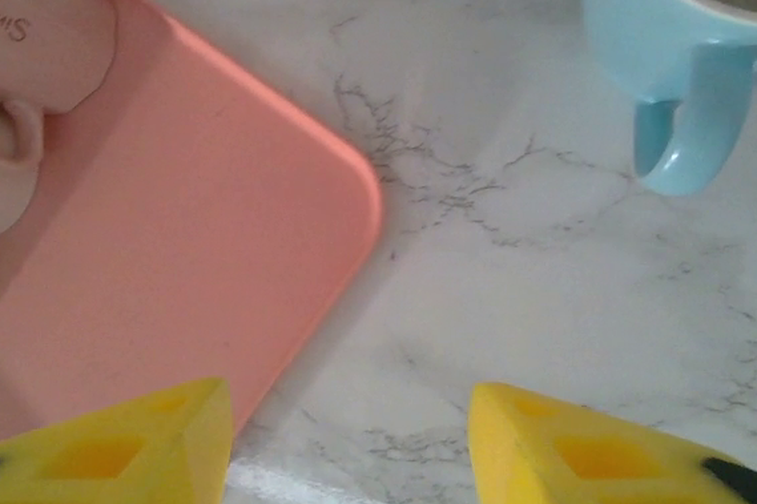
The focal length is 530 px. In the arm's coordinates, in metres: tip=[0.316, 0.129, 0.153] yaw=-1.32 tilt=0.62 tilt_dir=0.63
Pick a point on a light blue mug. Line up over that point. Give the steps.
Light blue mug: pixel (680, 0)
Where the gripper would land: (436, 331)
Error right in the picture ≈ 0.070 m
Error up in the picture ≈ 0.086 m
Picture right, in the arm's axes = (cos(yaw), sin(yaw)) = (cos(-1.32), sin(-1.32)) = (0.248, -0.969)
Picture up, in the arm's axes = (-sin(yaw), cos(yaw)) = (0.969, 0.248)
Move = error right · picture right + error up · picture up = 0.070 · (0.248, -0.969) + 0.086 · (0.969, 0.248) = (0.101, -0.047) m
New position = tip + move = (0.316, 0.129) + (0.101, -0.047) = (0.417, 0.082) m
Distance to move = √(0.101² + (-0.047)²) = 0.111 m
Lined up to begin with (within 0.02 m)? 0.111 ≥ 0.02, so no
